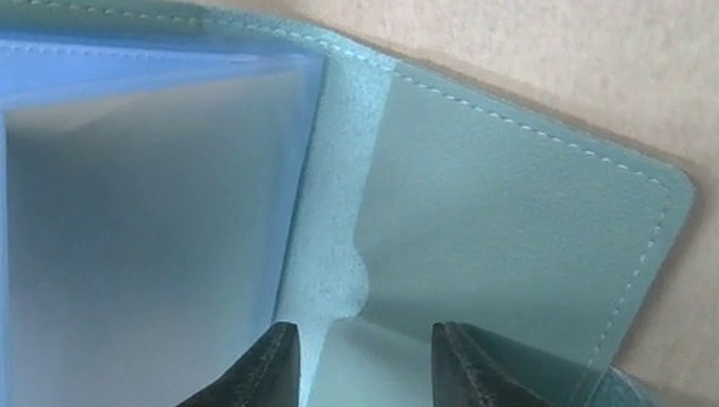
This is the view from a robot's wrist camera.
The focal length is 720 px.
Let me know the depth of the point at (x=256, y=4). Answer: Relative to the camera, the point at (x=256, y=4) sits at a depth of 15.3 centimetres.
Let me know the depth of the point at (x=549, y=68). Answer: Relative to the camera, the point at (x=549, y=68) sits at a depth of 12.7 centimetres.
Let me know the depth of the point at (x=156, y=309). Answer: Relative to the camera, the point at (x=156, y=309) sits at a depth of 14.8 centimetres.
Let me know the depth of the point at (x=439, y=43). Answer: Relative to the camera, the point at (x=439, y=43) sits at a depth of 13.6 centimetres.
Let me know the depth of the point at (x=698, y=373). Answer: Relative to the camera, the point at (x=698, y=373) sits at a depth of 12.9 centimetres.
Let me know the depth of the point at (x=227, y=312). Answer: Relative to the camera, the point at (x=227, y=312) sits at a depth of 16.2 centimetres.
